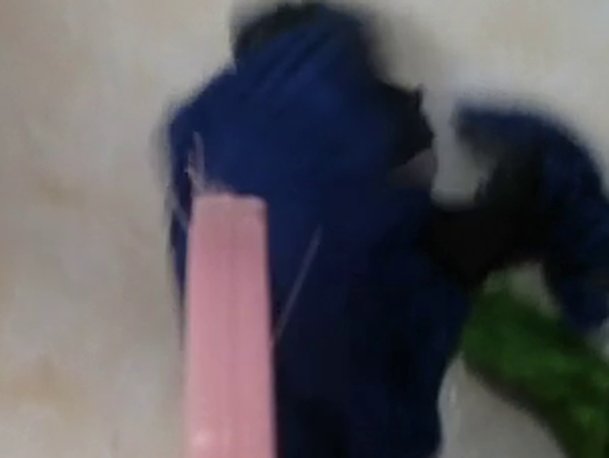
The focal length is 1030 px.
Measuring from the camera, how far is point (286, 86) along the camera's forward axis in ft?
0.85

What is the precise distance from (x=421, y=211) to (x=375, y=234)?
0.048 feet

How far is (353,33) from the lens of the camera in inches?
10.81

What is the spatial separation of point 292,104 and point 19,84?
106mm

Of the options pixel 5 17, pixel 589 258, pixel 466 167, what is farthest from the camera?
pixel 5 17

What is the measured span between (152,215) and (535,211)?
0.11 m

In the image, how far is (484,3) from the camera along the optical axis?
30.0 cm

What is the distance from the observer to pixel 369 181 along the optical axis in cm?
25.5

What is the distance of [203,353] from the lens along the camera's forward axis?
0.12 meters

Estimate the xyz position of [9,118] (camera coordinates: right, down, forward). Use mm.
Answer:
(-92, -35, 314)

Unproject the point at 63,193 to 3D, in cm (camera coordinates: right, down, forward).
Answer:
(-7.2, -1.1, 30.2)

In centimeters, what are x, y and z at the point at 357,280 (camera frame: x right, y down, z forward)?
(1.3, 1.2, 24.9)

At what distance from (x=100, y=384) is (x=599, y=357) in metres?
0.13

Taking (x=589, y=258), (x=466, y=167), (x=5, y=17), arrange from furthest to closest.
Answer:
(x=5, y=17) > (x=466, y=167) > (x=589, y=258)

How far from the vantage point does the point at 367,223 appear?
25.1cm

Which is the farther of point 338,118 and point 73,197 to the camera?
point 73,197

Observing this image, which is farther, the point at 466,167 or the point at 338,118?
the point at 466,167

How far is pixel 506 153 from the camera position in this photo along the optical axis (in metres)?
0.28

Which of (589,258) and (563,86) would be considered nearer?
(589,258)

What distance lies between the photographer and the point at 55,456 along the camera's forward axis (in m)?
0.28

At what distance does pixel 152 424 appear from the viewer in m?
0.28

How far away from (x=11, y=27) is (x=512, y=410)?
0.644 feet

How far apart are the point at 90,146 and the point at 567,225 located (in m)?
0.14
